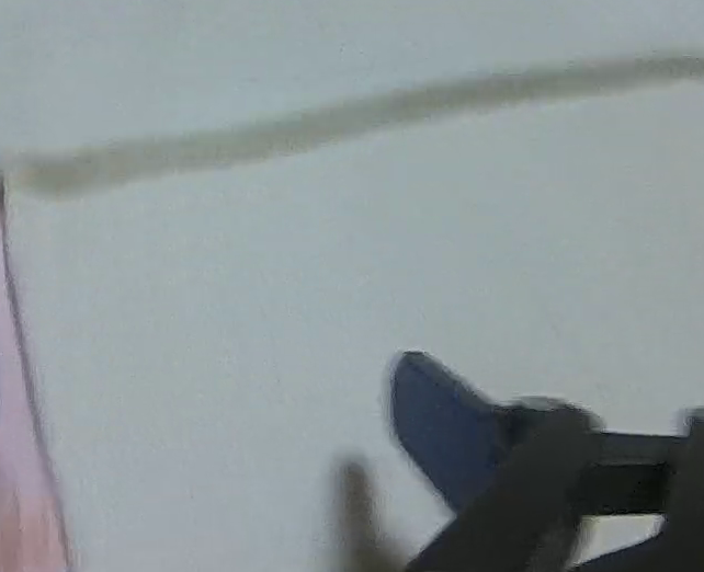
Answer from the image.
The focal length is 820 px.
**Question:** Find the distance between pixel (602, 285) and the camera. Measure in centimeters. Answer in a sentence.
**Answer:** Measured from the camera, pixel (602, 285) is 21.8 centimetres away.

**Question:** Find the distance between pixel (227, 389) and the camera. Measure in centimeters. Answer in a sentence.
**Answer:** Measured from the camera, pixel (227, 389) is 18.1 centimetres away.

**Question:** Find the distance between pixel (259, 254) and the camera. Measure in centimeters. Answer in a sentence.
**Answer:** Measured from the camera, pixel (259, 254) is 21.0 centimetres away.

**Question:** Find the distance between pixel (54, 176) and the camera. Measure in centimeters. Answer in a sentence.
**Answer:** Measured from the camera, pixel (54, 176) is 21.7 centimetres away.

